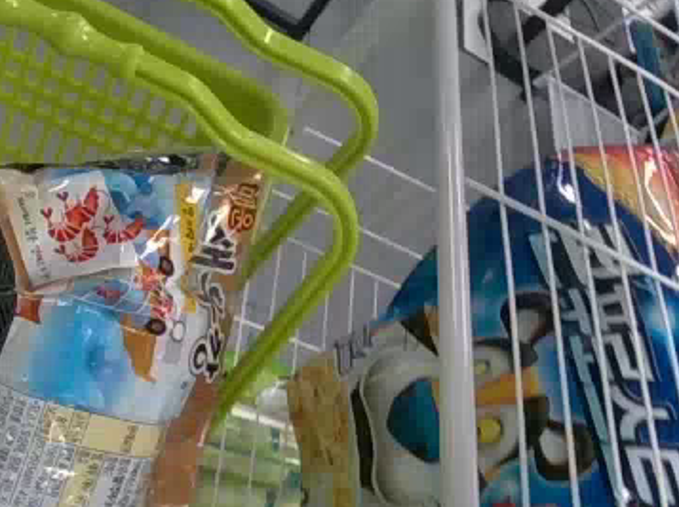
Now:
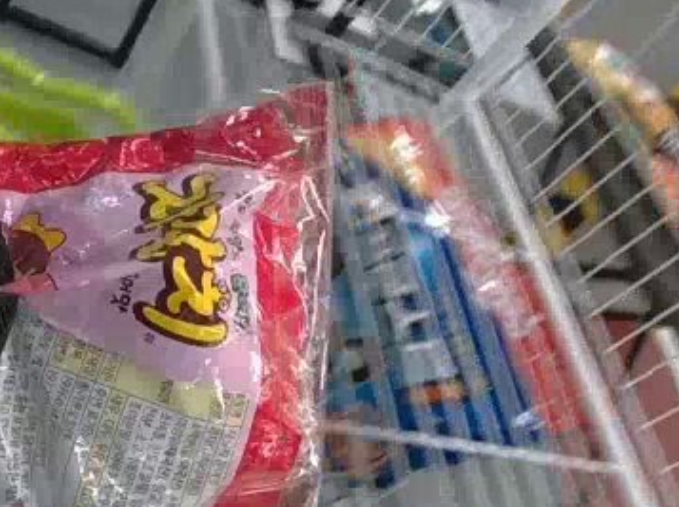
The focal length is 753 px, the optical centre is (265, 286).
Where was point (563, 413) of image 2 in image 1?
out of view
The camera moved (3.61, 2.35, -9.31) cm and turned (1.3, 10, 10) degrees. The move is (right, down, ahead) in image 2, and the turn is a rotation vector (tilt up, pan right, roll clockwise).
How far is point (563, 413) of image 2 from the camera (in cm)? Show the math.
In image 1: out of view, so can't triangulate
Estimated depth ≈ 47.8 cm
